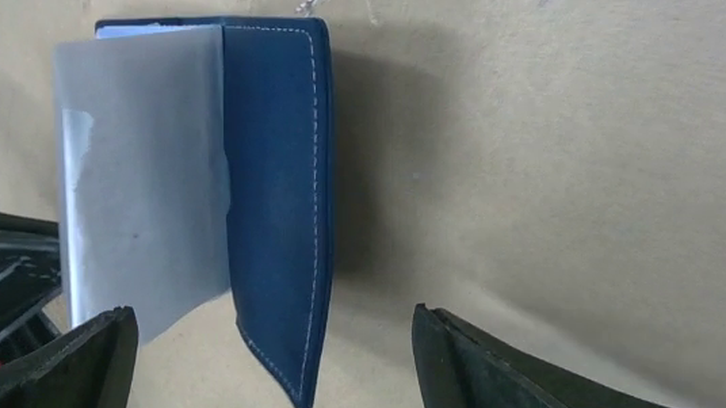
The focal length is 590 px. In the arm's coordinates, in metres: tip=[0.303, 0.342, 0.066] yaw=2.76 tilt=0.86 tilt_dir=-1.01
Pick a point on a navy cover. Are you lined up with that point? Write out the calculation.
Navy cover: at (283, 195)
Spot straight below the gripper: (314, 310)
Offset right in the picture ≈ -0.017 m
Offset up in the picture ≈ 0.027 m
Picture right, in the arm's axes = (cos(yaw), sin(yaw)) = (cos(2.76), sin(2.76)) = (-0.928, 0.372)
Picture up, in the arm's axes = (-sin(yaw), cos(yaw)) = (-0.372, -0.928)
Move = offset right × picture right + offset up × picture up = -0.017 × (-0.928, 0.372) + 0.027 × (-0.372, -0.928) = (0.006, -0.031) m
Target = tip + move = (0.303, 0.342) + (0.006, -0.031) = (0.309, 0.311) m
Distance to move = √(0.006² + (-0.031)²) = 0.032 m
Lined up (within 0.02 m)? 0.032 ≥ 0.02, so no
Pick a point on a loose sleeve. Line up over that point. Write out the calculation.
Loose sleeve: at (138, 182)
Spot straight below the gripper: (314, 310)
Offset right in the picture ≈ -0.061 m
Offset up in the picture ≈ 0.027 m
Picture right, in the arm's axes = (cos(yaw), sin(yaw)) = (cos(2.76), sin(2.76)) = (-0.928, 0.372)
Picture up, in the arm's axes = (-sin(yaw), cos(yaw)) = (-0.372, -0.928)
Move = offset right × picture right + offset up × picture up = -0.061 × (-0.928, 0.372) + 0.027 × (-0.372, -0.928) = (0.047, -0.048) m
Target = tip + move = (0.303, 0.342) + (0.047, -0.048) = (0.350, 0.294) m
Distance to move = √(0.047² + (-0.048)²) = 0.067 m
Lined up before moving (within 0.02 m)? 0.067 ≥ 0.02, so no
